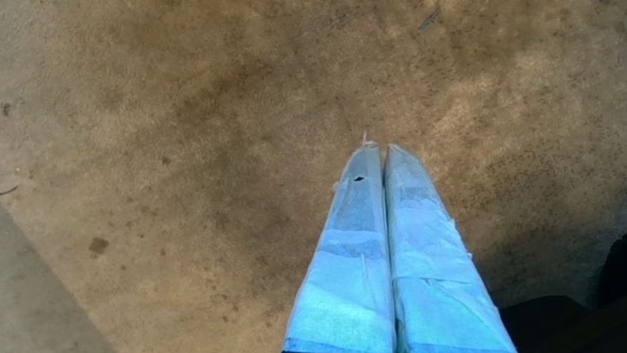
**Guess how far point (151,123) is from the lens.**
In this image, the depth of point (151,123) is roughly 49.0 centimeters.

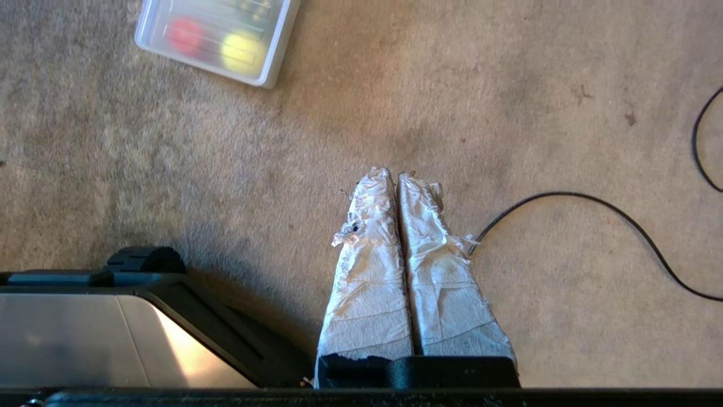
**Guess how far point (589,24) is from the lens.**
In this image, the depth of point (589,24) is roughly 53.9 centimeters.

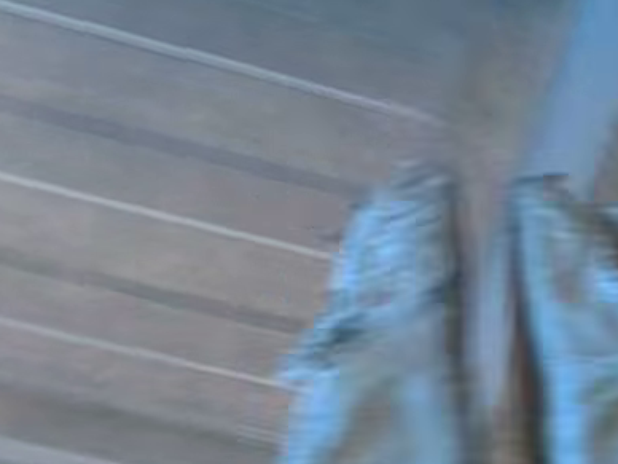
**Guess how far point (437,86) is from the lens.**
In this image, the depth of point (437,86) is roughly 18.9 centimeters.

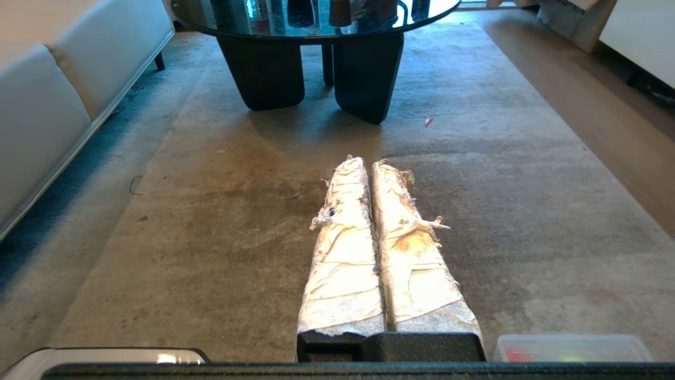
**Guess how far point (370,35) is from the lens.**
In this image, the depth of point (370,35) is roughly 82.5 centimeters.

